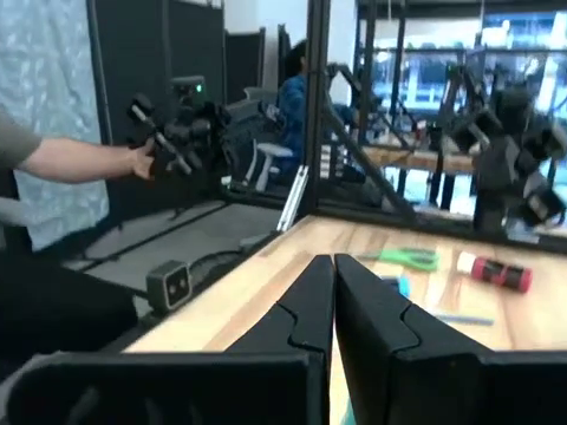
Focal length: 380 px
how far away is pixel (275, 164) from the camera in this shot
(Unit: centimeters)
226.9

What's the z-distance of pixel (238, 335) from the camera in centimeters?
42.6

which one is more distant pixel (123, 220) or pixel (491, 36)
pixel (491, 36)

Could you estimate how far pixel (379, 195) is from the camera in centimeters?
85.6

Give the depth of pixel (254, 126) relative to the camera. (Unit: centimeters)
97.3

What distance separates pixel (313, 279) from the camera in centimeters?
8.8

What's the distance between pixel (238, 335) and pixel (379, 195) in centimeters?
53.4

